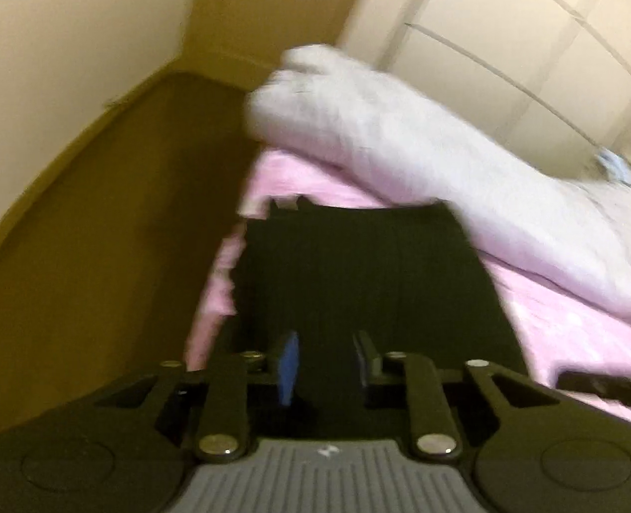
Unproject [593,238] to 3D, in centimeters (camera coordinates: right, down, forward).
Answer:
(101.5, -5.9, 108.0)

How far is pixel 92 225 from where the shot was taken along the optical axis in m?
1.09

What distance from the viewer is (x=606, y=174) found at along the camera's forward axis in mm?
1765

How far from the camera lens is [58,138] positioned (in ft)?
3.64

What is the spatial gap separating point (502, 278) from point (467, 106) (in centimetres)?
156.8

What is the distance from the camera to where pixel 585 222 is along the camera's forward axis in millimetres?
1149

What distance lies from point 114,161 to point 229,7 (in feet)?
3.54

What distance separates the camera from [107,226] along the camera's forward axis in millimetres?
1116

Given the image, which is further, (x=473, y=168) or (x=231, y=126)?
(x=231, y=126)

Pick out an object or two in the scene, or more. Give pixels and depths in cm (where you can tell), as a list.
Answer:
- pink bedspread (584, 329): 86.5 cm
- white duvet (435, 150): 85.4 cm
- black garment (370, 269)
- floor (111, 230): 111.4 cm

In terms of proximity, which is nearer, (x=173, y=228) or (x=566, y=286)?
(x=566, y=286)

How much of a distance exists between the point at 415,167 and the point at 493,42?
1.58 m

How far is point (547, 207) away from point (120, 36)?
5.805 feet

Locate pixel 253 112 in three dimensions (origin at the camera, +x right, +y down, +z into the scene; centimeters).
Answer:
(-13.7, -31.3, 75.9)

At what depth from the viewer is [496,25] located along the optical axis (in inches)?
62.98

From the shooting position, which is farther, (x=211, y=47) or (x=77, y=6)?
(x=211, y=47)

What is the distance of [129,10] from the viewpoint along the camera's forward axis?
3.815 ft

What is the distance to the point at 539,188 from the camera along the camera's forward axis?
3.642 feet
